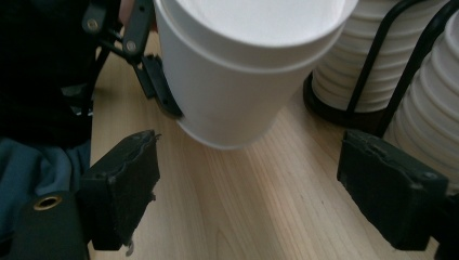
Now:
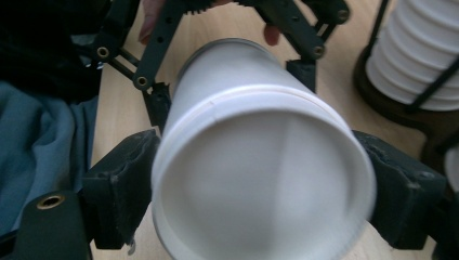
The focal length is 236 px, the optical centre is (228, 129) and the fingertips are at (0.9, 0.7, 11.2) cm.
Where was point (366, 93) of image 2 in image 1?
[314, 106]
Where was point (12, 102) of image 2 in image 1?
[15, 154]
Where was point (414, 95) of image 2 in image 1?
[347, 102]
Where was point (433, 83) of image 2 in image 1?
[356, 89]
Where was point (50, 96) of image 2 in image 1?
[47, 145]
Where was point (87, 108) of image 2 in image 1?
[81, 152]
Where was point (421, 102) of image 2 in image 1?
[353, 107]
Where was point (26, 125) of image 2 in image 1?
[28, 172]
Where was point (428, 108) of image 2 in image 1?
[360, 111]
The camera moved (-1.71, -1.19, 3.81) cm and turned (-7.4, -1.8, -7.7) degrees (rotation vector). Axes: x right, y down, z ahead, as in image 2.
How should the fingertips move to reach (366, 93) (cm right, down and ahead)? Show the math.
Same point in image 1: (314, 106)
Lens distortion: small
With the camera's turn undone = (314, 106) rotated by (7.4, 1.8, 7.7) degrees = (329, 87)
Disparity in x = 329 − 366 = -37 px
Pixels from centre = 329 − 228 = 101 px
Depth = (focal length × move right − pixels from centre × move ahead) ÷ disparity = (236 × (-1.71) − 101 × 3.81) ÷ (-37) = (-403.56 − 384.81) ÷ (-37) = -788.37 ÷ (-37) = 21.3 cm
Right of the camera = (x − centre x) × depth ÷ focal length = (366 − 228) × 21.3 ÷ 236 = 12.5 cm
Down from the camera = (y − centre y) × depth ÷ focal length = (93 − 129) × 21.3 ÷ 236 = -3.2 cm
From the fingertips = (right, down, depth) − fingertips = (12.5, -3.2, 21.3) − (0.9, 0.7, 11.2) = (11.6, -3.9, 10.1) cm
Between the fingers? no
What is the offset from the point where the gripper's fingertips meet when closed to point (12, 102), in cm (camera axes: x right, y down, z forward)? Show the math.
Same point in image 1: (15, 154)
Lens distortion: small
With the camera's turn undone = (15, 154) rotated by (7.4, 1.8, 7.7) degrees = (28, 96)
Disparity in x = 28 − 12 = 16 px
Pixels from centre = 28 − 228 = -200 px
Depth = (focal length × move right − pixels from centre × move ahead) ÷ disparity = (236 × (-1.71) − (-200) × 3.81) ÷ 16 = (-403.56 − (-762)) ÷ 16 = 358.44 ÷ 16 = 22.4 cm
Right of the camera ≈ -20.8 cm
Down from the camera ≈ -2.6 cm
From the fingertips = (right, down, depth) − fingertips = (-20.8, -2.6, 22.4) − (0.9, 0.7, 11.2) = (-21.7, -3.3, 11.2) cm
Between the fingers? no
